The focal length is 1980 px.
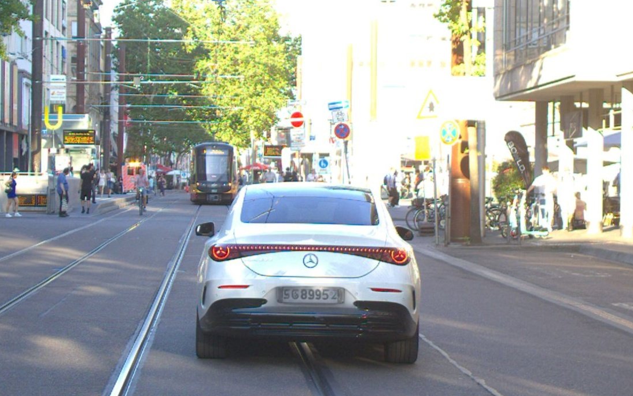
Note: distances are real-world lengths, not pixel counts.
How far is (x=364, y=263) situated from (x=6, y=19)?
137 ft

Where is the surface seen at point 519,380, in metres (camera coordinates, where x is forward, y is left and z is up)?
(15.54, -1.59, -1.41)

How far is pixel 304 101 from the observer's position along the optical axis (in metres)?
71.2

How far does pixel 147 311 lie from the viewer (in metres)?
22.0

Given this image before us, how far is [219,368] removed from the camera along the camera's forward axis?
1553 cm

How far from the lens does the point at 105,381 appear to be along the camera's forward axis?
575 inches

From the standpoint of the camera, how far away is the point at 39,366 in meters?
15.5

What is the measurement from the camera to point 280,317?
15.0 meters

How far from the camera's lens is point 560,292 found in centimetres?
2843

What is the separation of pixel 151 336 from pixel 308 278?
422 cm

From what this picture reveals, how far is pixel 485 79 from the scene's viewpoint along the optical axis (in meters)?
45.3

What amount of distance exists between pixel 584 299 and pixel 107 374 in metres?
12.9

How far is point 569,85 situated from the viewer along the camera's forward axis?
52.0 metres

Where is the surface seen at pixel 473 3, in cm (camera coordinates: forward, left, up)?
(4568, -360, 444)

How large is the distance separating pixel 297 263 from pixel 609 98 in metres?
38.6

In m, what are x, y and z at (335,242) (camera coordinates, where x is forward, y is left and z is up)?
(15.15, -0.14, -0.34)
